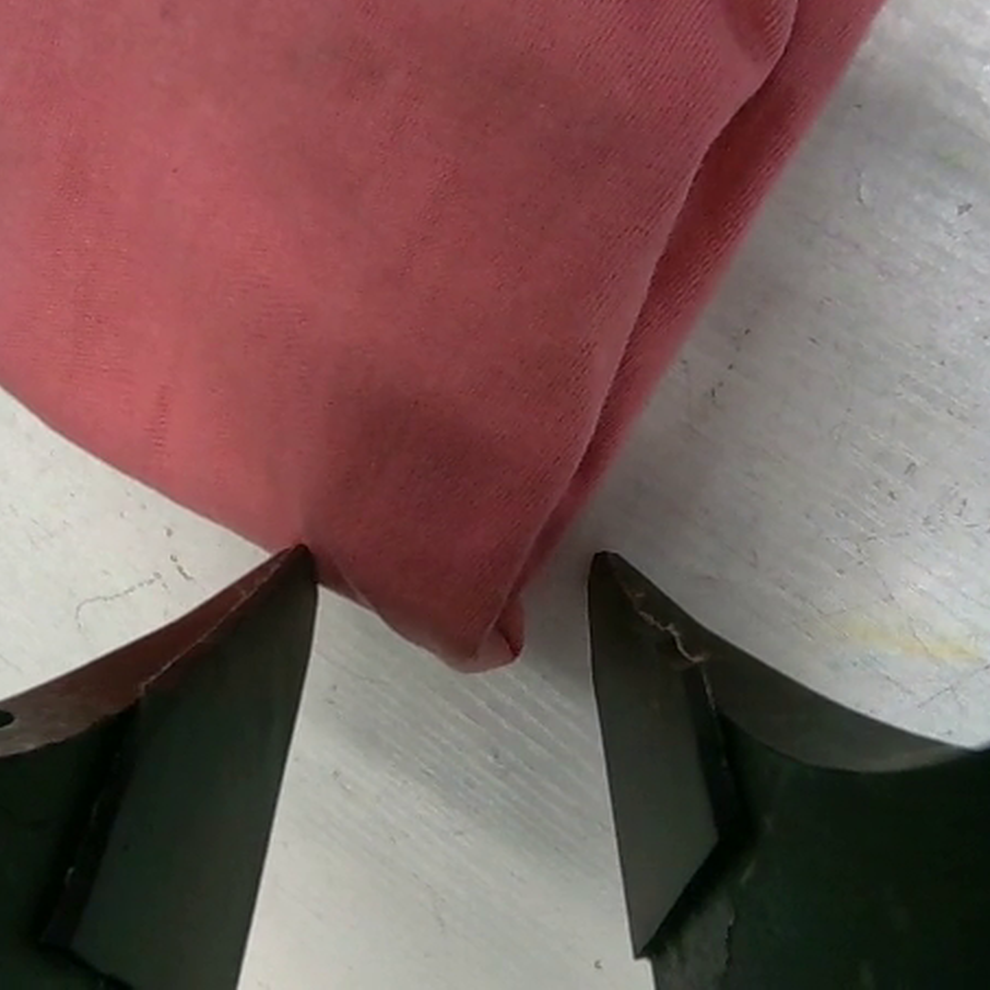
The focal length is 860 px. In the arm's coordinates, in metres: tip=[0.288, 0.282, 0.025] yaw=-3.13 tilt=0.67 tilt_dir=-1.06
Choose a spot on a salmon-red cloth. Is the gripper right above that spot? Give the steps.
Salmon-red cloth: at (346, 234)
Where the gripper would land: (449, 573)
Error right in the picture ≈ -0.010 m
Error up in the picture ≈ 0.057 m
Picture right, in the arm's axes = (cos(yaw), sin(yaw)) = (cos(-3.13), sin(-3.13)) = (-1.000, -0.012)
Picture up, in the arm's axes = (-sin(yaw), cos(yaw)) = (0.012, -1.000)
Move = error right · picture right + error up · picture up = -0.010 · (-1.000, -0.012) + 0.057 · (0.012, -1.000) = (0.011, -0.057) m
Goal = tip + move = (0.288, 0.282) + (0.011, -0.057) = (0.299, 0.225) m
Length of the move = √(0.011² + (-0.057)²) = 0.058 m
Lined up (within 0.02 m)? 0.058 ≥ 0.02, so no
